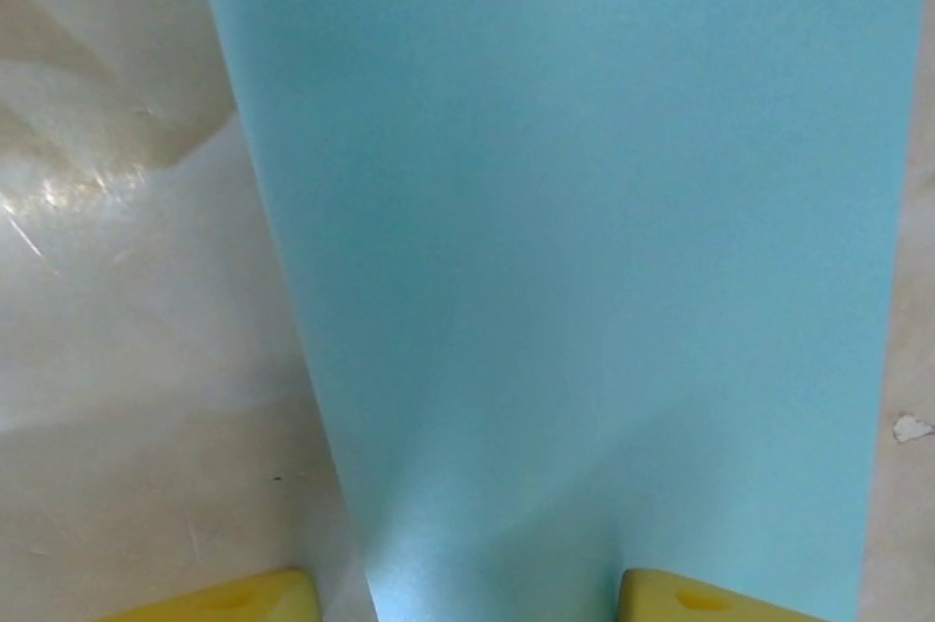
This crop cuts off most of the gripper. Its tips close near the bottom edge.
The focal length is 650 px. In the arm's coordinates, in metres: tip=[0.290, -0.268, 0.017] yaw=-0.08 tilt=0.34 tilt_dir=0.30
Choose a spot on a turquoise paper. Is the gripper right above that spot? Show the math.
Turquoise paper: pixel (580, 197)
Spot straight below the gripper: (463, 598)
Gap right in the image ≈ 0.014 m
Gap up in the image ≈ 0.056 m
Image right, in the arm's axes = (cos(yaw), sin(yaw)) = (cos(-0.08), sin(-0.08)) = (0.997, -0.080)
Image up, in the arm's axes = (-sin(yaw), cos(yaw)) = (0.080, 0.997)
Move = gap right · image right + gap up · image up = 0.014 · (0.997, -0.080) + 0.056 · (0.080, 0.997) = (0.018, 0.055) m
New position = tip + move = (0.290, -0.268) + (0.018, 0.055) = (0.308, -0.213) m
Length of the move = √(0.018² + 0.055²) = 0.058 m
Lined up (within 0.02 m)? 0.058 ≥ 0.02, so no
